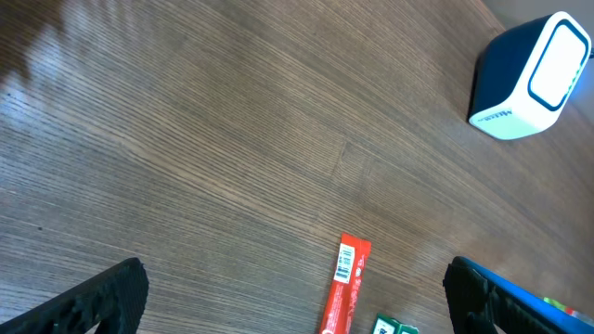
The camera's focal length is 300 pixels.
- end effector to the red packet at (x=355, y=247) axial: 15 centimetres.
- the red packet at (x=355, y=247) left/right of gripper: Right.
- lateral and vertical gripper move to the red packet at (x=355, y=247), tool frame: 6 centimetres right and 12 centimetres down.
